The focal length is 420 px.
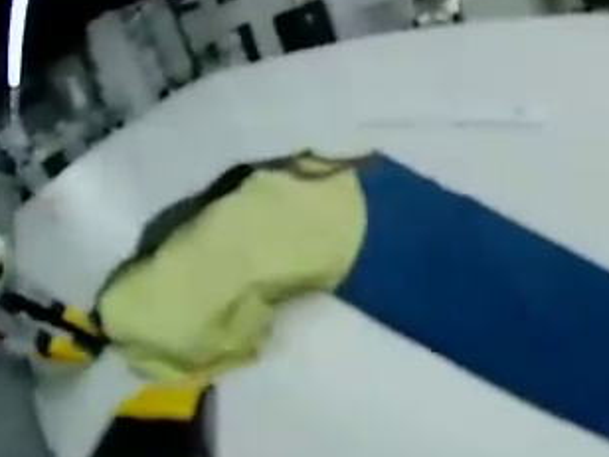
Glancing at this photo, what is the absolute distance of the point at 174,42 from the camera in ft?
19.381

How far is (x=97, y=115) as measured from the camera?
17.714ft

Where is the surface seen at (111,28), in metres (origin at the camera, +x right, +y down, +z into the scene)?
(-3.070, -2.786, 5.227)

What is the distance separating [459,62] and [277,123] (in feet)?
1.196

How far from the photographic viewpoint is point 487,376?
211mm

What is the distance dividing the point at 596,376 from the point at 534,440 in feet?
0.164

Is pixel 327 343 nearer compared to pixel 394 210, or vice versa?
pixel 327 343

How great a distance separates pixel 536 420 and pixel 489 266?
0.127 meters

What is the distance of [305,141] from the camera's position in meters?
0.632

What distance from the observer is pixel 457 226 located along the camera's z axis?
0.326 metres

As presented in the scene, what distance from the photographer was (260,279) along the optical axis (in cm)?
32.8

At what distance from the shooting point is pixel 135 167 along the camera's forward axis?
0.980m

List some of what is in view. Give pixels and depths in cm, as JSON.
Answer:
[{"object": "garment", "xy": [232, 272], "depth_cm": 40.3}]

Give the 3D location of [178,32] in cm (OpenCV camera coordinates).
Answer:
(-216.3, -297.6, 590.1)

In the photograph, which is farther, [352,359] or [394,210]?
[394,210]

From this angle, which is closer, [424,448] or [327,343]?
[424,448]

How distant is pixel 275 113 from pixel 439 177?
51.8 cm

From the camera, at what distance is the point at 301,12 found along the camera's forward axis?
8.615 ft
